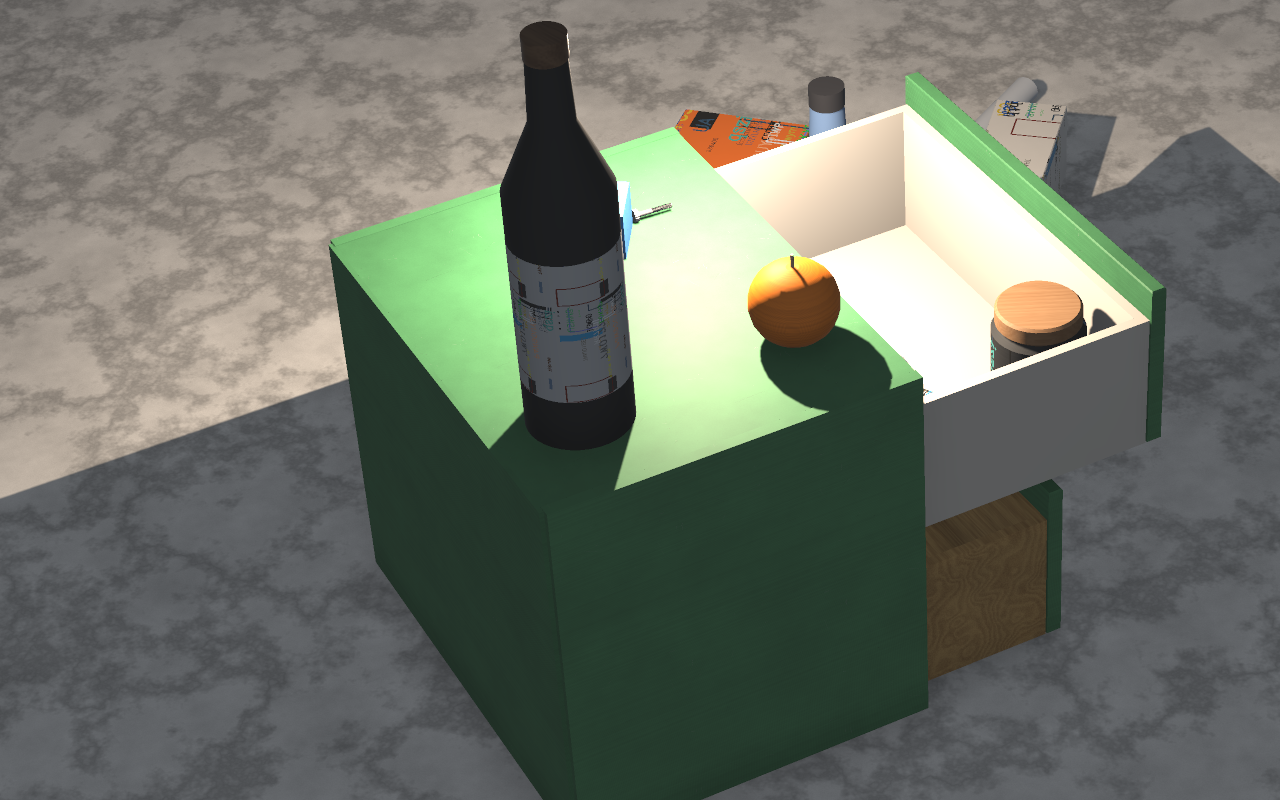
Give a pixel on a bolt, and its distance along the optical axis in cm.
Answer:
(649, 211), 240.5 cm

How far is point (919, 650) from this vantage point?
2379 millimetres

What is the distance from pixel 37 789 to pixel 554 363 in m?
0.559

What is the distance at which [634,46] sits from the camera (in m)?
3.190

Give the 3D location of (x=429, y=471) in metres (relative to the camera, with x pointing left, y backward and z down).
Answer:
(0.151, -2.357, 0.051)

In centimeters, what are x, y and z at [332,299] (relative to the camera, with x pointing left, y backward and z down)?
(27.0, -288.3, -8.8)

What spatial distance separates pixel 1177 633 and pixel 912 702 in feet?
0.713

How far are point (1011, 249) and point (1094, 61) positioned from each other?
0.688 metres

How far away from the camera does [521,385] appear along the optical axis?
2197 millimetres

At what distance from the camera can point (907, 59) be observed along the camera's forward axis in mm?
3138

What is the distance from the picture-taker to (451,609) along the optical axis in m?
2.427

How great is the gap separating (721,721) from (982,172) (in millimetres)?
481

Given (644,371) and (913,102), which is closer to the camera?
(644,371)

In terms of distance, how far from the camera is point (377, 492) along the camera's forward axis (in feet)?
8.252

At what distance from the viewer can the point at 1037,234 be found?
7.966 feet

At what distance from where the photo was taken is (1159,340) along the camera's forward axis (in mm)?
2343

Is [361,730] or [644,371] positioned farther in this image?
[361,730]
